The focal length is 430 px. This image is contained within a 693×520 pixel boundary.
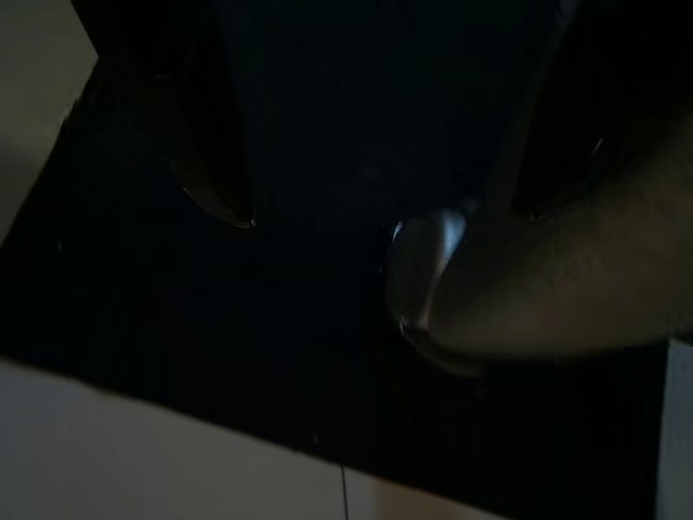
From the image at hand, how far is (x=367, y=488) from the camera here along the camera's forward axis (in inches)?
21.97

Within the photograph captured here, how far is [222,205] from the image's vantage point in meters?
0.097

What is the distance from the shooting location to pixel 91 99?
670mm

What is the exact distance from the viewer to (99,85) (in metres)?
0.675

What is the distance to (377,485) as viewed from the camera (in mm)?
560

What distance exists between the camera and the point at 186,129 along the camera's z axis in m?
0.074

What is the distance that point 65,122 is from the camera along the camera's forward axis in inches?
26.19
